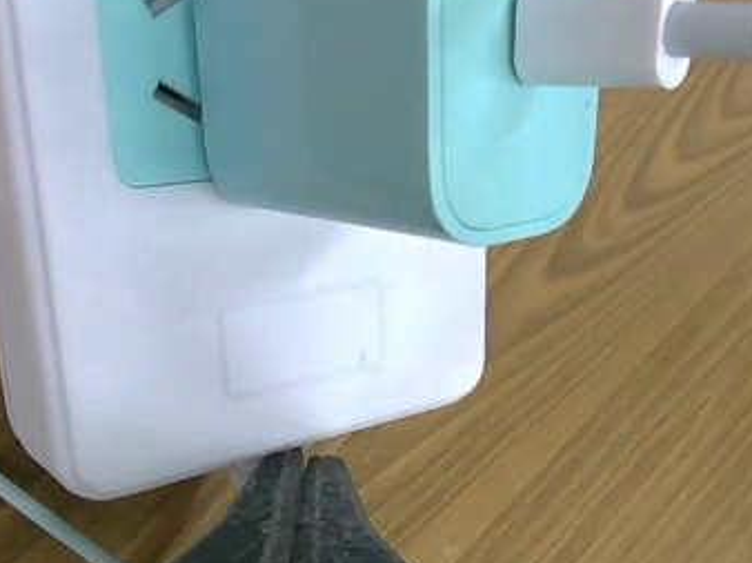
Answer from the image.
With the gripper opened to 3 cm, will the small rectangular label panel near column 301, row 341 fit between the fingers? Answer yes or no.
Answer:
Yes
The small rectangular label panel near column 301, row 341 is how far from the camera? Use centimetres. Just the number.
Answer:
13.1
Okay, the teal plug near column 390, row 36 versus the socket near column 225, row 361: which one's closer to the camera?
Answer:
teal plug
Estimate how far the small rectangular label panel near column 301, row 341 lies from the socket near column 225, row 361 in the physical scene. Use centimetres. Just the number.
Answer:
1.3
